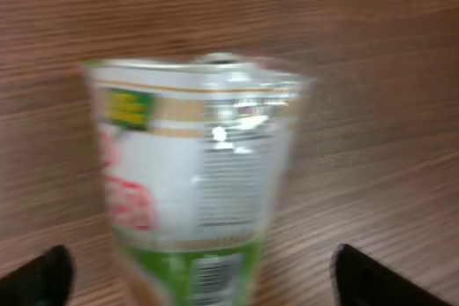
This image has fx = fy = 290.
The lateral and vertical move bringing the gripper in line with the cup noodle at (185, 176) is 5 mm left and 26 mm up.
Counting only the direction the gripper points, the cup noodle at (185, 176) is ahead of the jaw tips by 10 mm.
